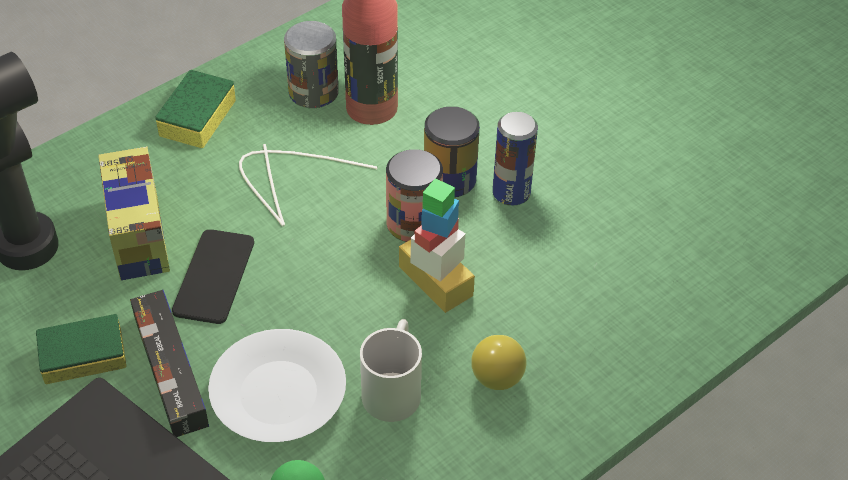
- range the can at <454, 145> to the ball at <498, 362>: 0.3m
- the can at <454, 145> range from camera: 1.7m
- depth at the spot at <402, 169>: 1.7m
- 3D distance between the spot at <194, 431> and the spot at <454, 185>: 0.5m
